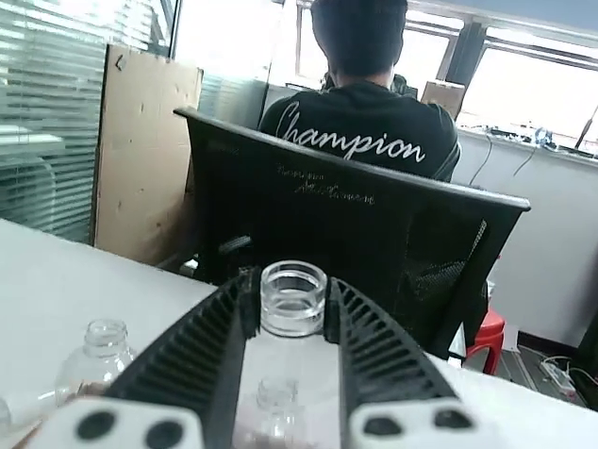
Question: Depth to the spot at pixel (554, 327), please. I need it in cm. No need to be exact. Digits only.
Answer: 181

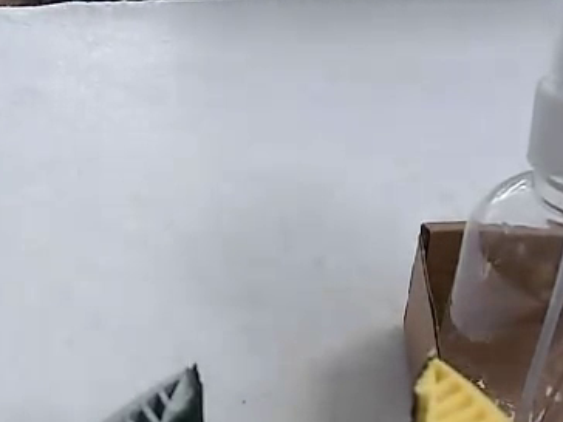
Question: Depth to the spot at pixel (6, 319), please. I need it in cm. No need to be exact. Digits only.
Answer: 26

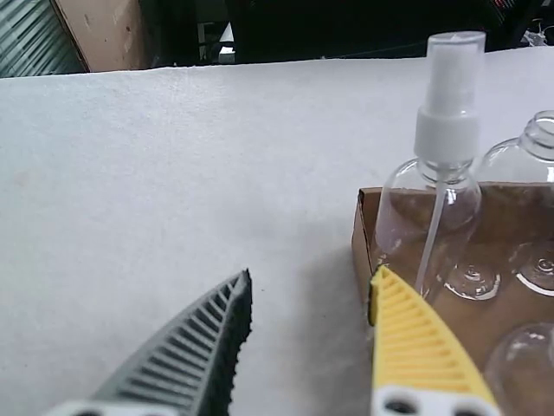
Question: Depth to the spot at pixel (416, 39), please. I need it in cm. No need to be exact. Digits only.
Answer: 58

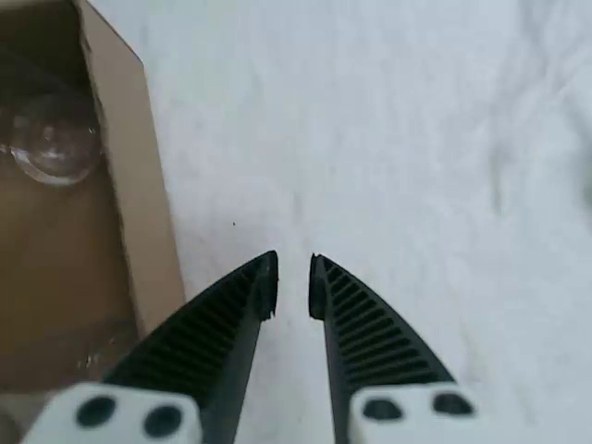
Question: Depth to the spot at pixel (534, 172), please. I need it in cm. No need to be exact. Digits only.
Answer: 17

